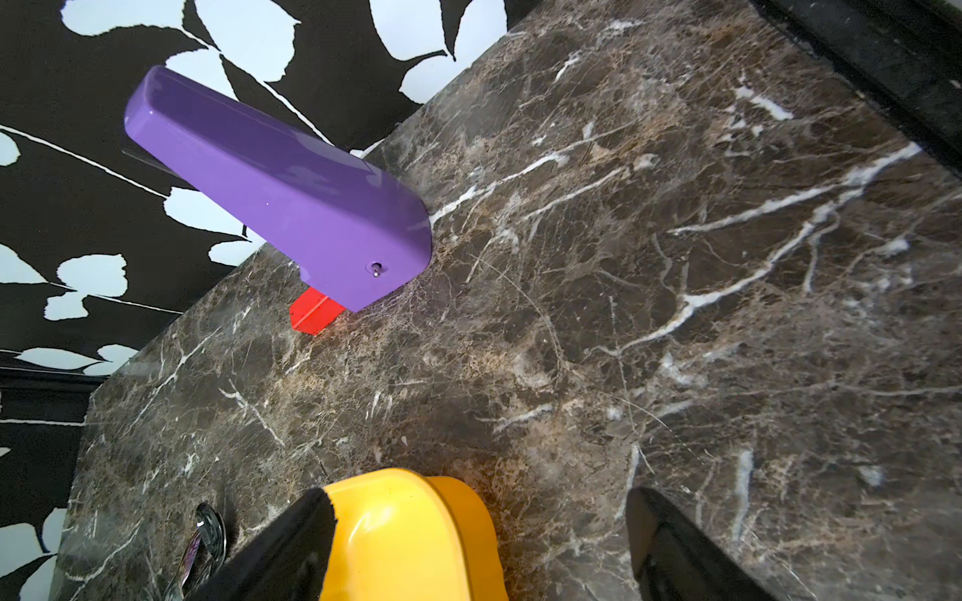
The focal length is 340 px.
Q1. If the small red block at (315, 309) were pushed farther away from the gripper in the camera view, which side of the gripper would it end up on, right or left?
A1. Left

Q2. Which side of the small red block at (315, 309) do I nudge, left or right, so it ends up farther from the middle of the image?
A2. Right

